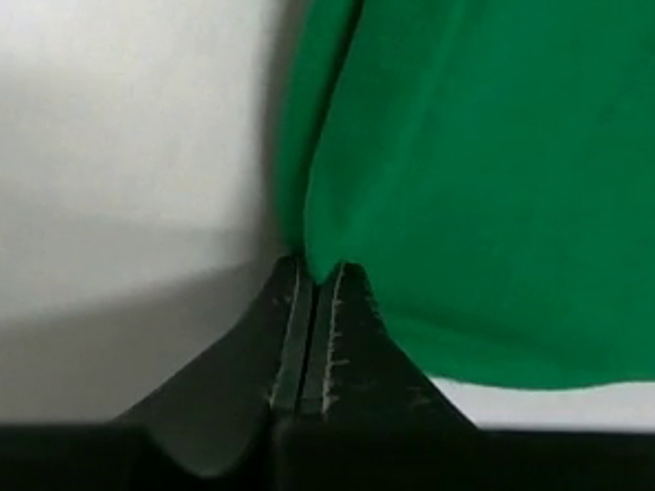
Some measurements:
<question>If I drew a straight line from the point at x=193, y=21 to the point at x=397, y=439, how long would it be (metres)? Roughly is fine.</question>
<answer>~0.11 m</answer>
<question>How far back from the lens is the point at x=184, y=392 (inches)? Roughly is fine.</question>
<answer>The point at x=184, y=392 sits about 4 in away.</answer>
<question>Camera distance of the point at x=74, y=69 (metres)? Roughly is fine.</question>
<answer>Around 0.12 m.</answer>
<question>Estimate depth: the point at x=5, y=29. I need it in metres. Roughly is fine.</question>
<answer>The depth is 0.12 m.</answer>
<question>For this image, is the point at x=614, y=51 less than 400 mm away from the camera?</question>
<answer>yes</answer>
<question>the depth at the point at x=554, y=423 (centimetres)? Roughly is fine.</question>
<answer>Somewhere near 22 cm.</answer>
